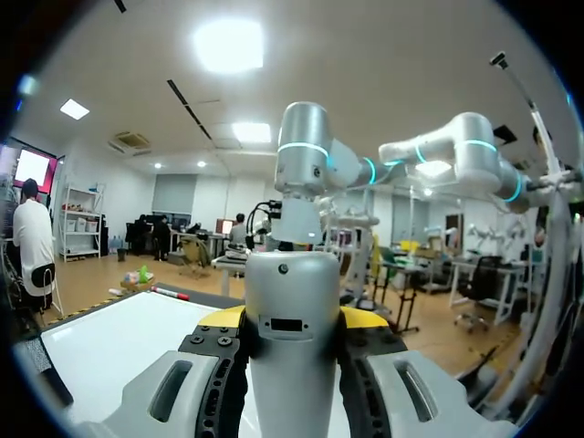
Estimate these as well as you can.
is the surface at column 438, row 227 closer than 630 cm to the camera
Yes
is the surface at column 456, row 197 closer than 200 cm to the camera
No
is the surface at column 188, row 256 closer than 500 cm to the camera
Yes
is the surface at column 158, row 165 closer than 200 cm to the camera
No
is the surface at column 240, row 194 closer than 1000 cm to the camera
Yes
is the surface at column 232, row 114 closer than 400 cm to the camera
Yes
